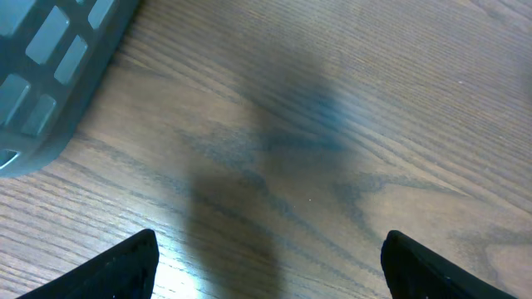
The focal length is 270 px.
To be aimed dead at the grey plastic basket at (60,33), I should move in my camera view up.
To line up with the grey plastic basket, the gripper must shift left.
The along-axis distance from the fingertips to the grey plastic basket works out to three inches.
